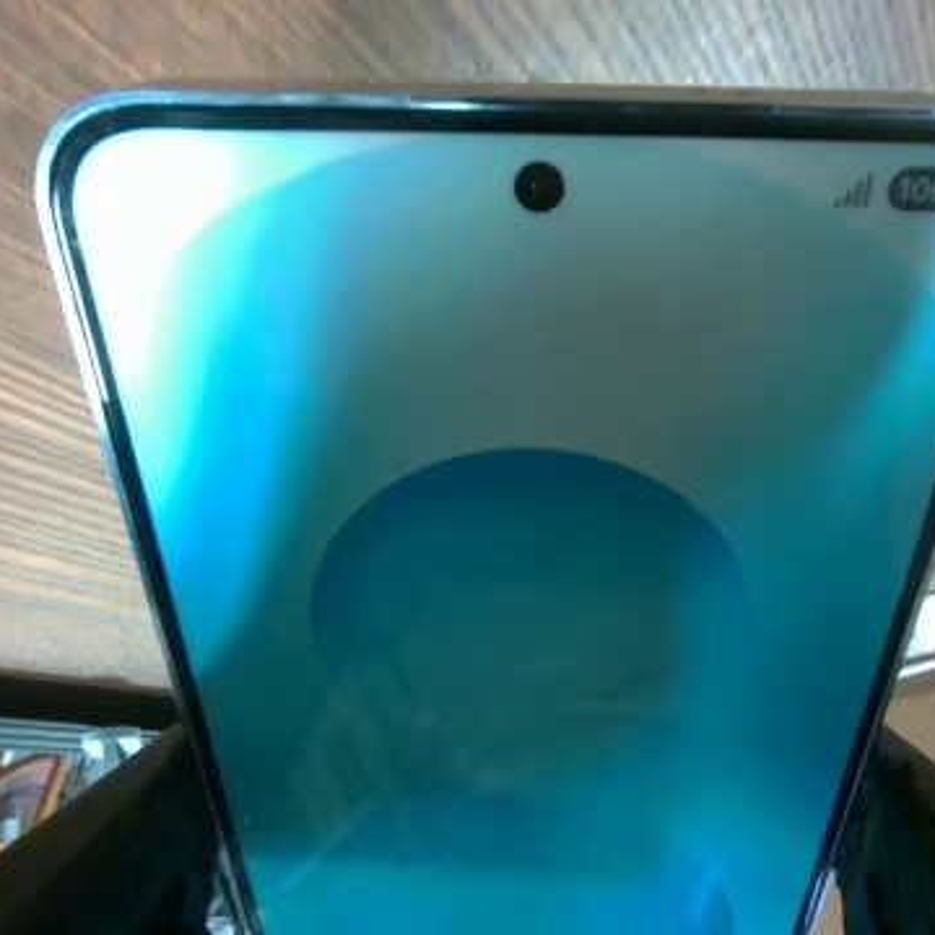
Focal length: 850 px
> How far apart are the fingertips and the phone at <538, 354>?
2.0 inches
